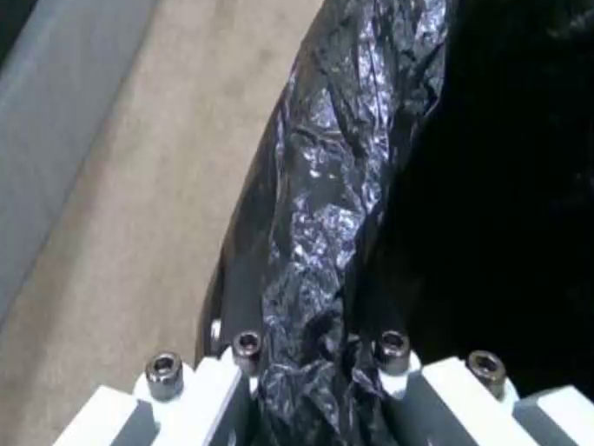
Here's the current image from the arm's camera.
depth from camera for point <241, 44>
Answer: Around 30.6 inches.
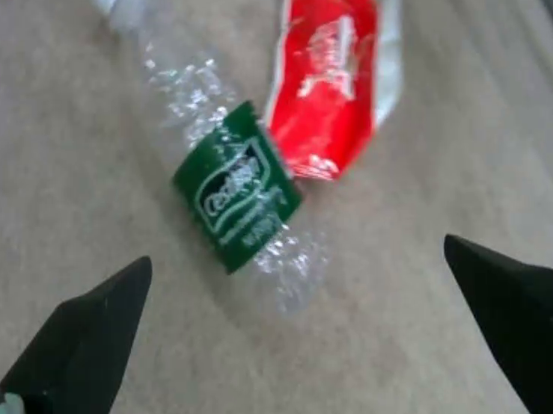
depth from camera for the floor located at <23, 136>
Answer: Around 7.3 inches.
